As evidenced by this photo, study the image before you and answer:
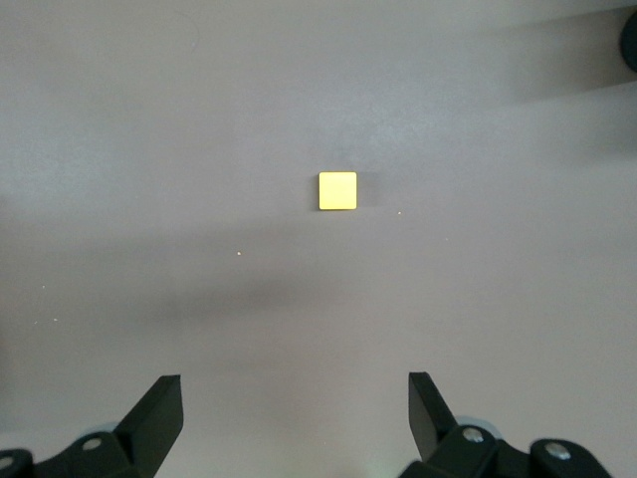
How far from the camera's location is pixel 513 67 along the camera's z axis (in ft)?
1.721

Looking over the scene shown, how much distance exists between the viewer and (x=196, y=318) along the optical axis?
599 millimetres

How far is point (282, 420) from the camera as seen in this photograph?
63.0cm

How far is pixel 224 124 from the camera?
54.5cm

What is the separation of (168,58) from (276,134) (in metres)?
0.180

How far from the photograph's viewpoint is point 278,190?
0.561 metres

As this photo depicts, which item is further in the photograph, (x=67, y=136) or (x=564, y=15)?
(x=67, y=136)

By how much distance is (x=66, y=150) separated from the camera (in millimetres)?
554

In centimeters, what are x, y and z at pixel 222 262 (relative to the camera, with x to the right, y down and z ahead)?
(-14.9, 3.3, 58.2)

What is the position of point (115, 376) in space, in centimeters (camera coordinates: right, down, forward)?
(-33.3, 22.1, 62.0)

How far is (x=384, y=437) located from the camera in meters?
0.633

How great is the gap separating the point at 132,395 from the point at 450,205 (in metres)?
0.587

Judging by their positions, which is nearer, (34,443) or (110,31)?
(110,31)

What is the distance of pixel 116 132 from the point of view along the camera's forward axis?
549mm

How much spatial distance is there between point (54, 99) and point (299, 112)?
0.348m

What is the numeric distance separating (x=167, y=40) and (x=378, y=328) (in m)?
0.514

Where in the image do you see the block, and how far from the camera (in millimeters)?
[337,190], 518 millimeters

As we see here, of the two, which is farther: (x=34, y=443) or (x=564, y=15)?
(x=34, y=443)
